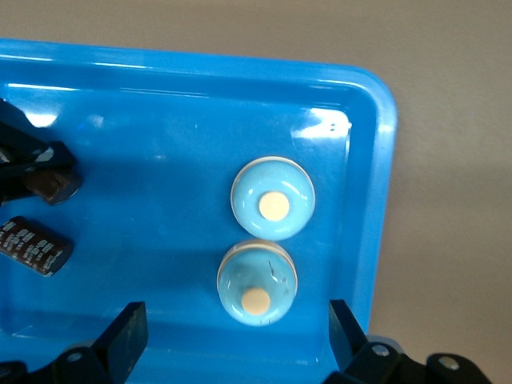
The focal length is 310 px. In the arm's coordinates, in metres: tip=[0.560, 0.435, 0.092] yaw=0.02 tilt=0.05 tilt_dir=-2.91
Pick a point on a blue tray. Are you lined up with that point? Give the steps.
Blue tray: pixel (161, 127)
Where the gripper would land: (246, 265)
Error right in the image ≈ -0.067 m
Error up in the image ≈ 0.101 m
Image right, in the arm's axes = (cos(yaw), sin(yaw)) = (cos(0.02), sin(0.02)) = (1.000, 0.020)
Image up, in the arm's axes = (-sin(yaw), cos(yaw)) = (-0.020, 1.000)
Move = error right × image right + error up × image up = -0.067 × (1.000, 0.020) + 0.101 × (-0.020, 1.000) = (-0.069, 0.100) m
Goal = tip + move = (0.560, 0.435) + (-0.069, 0.100) = (0.491, 0.535) m
Distance to move = √((-0.069)² + 0.100²) = 0.121 m
Lined up (within 0.02 m)? 0.121 ≥ 0.02, so no
